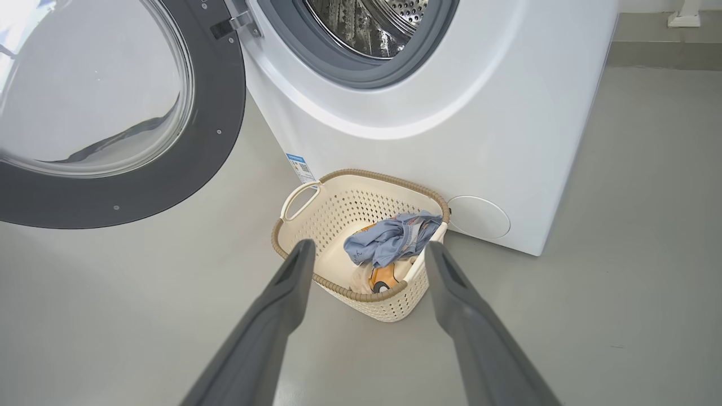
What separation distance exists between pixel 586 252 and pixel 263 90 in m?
0.633

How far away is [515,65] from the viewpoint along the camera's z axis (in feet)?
0.864

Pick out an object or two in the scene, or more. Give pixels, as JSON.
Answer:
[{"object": "steel drum", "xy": [371, 22]}]

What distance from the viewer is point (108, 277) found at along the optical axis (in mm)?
739

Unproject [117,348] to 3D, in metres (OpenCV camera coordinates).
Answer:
(-0.506, 0.306, 0.566)

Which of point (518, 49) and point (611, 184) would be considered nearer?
point (518, 49)

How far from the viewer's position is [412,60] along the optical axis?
1.119 feet

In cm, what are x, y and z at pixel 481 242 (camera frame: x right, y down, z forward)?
(22.1, 7.2, 50.1)

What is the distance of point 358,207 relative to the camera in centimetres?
60.6

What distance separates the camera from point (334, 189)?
0.576 metres

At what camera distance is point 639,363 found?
32.3 cm

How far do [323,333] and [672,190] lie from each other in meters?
0.657

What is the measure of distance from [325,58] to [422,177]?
0.242 m

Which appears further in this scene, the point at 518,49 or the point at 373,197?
the point at 373,197

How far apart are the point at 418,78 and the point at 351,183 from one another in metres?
0.262

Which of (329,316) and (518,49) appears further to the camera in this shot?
(329,316)

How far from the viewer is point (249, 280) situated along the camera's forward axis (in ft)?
1.971

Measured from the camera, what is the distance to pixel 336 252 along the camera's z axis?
599 millimetres
